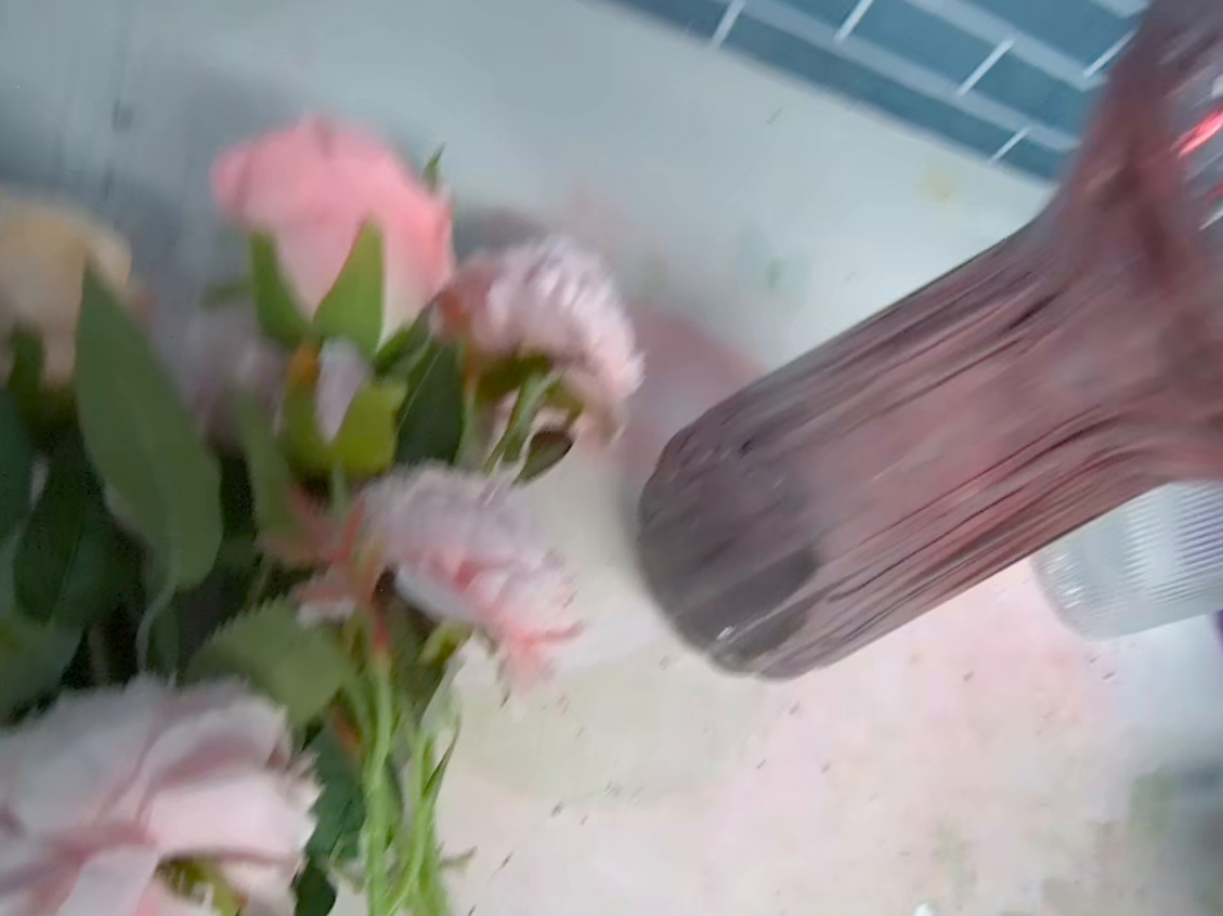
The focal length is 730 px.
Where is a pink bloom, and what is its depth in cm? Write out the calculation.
Pixel: (314, 178)
Edge pixels: (283, 263), (403, 164)
Size in pixels = √((403 − 283)² + (263 − 164)²) = 156 px
Physical size ≈ 4.6 cm
Distance = focal length × physical size / size in pixels = 730 × 4.6 / 156 = 21.5 cm
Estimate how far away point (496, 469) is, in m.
0.240
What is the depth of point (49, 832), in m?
0.145
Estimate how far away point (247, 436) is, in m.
0.186
